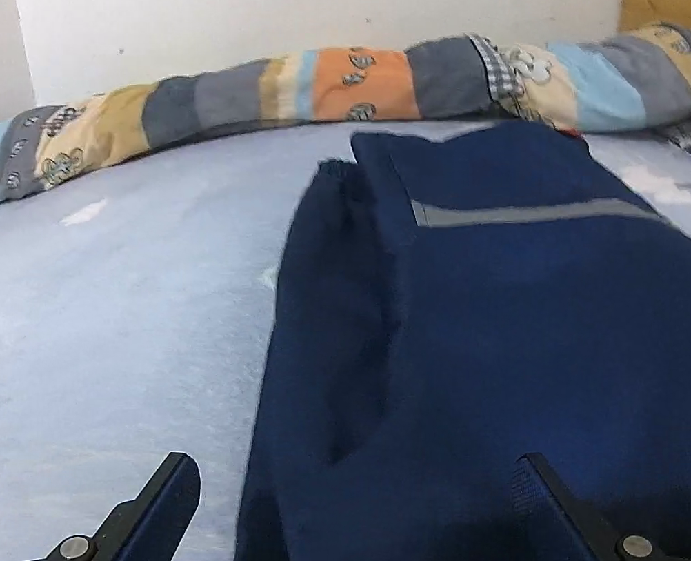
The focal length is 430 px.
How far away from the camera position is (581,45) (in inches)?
29.55

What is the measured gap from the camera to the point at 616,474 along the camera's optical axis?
10.4 centimetres

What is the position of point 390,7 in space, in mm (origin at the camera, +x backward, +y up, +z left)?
(-1044, 800, -122)

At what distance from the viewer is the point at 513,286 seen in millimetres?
173

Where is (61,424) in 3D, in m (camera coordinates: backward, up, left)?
(-0.189, -0.074, 0.161)

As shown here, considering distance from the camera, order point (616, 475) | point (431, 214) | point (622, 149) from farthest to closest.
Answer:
1. point (622, 149)
2. point (431, 214)
3. point (616, 475)

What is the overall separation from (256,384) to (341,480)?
4.34 inches

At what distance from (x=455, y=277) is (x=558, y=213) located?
92 millimetres

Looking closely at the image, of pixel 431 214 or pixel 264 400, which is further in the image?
pixel 431 214

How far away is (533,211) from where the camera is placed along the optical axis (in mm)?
220

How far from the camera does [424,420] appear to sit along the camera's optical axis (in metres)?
0.12

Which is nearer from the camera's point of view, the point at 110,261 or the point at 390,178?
the point at 390,178

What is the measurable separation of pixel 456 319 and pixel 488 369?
2.6 cm

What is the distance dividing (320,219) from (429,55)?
0.57 m

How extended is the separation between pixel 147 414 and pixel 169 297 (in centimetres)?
10.9

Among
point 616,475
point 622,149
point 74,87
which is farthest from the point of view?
point 74,87

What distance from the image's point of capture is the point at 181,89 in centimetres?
68.0

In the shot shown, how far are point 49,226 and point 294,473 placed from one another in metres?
0.58

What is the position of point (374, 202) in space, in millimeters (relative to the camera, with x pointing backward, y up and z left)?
(-236, 44, -16)

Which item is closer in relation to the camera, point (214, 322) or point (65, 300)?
point (214, 322)

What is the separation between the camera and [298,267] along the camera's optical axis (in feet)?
0.67

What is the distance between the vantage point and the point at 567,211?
0.22 metres

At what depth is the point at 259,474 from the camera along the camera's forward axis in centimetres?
14.5
